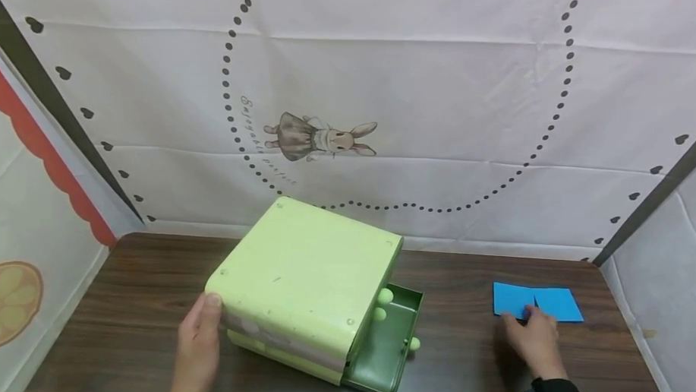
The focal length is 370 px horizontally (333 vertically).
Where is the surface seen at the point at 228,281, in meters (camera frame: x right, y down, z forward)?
(-0.143, 0.114, 0.441)

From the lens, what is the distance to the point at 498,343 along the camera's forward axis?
24.16 inches

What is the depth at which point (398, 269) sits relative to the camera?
0.75m

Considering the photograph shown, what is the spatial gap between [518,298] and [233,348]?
0.52 m

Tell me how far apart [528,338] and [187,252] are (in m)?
0.65

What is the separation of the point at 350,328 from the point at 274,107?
13.98 inches

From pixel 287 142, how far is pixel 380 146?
14.6 centimetres

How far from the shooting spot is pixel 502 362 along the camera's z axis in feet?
1.92

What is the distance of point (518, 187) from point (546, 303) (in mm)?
248

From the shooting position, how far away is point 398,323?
62.3 centimetres

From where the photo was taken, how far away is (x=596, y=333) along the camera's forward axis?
618 millimetres

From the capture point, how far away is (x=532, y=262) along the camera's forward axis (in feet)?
2.52

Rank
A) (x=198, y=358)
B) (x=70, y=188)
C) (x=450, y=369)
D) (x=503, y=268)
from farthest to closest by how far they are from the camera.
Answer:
(x=503, y=268), (x=70, y=188), (x=450, y=369), (x=198, y=358)

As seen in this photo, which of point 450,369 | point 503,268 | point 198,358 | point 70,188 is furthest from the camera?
point 503,268

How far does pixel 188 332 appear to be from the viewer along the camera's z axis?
0.43 meters

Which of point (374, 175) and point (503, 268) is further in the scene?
point (503, 268)

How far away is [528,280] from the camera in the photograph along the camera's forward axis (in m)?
0.71

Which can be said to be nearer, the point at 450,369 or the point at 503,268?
the point at 450,369

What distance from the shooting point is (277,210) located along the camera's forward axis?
1.714 ft

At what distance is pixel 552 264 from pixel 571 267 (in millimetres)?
36

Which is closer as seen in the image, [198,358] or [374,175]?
[198,358]

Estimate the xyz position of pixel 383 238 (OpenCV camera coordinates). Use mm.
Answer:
(49, 66, 503)

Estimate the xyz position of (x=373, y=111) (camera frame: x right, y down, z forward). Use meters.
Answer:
(0.038, -0.136, 0.552)
